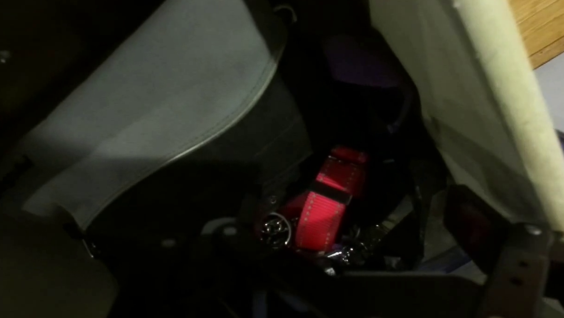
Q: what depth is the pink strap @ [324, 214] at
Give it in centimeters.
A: 22.5
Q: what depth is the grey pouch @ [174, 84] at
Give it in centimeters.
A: 16.3
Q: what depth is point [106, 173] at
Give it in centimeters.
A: 17.5
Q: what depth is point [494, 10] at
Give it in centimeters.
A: 9.0
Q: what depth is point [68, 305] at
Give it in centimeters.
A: 24.8
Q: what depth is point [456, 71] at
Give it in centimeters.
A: 11.9
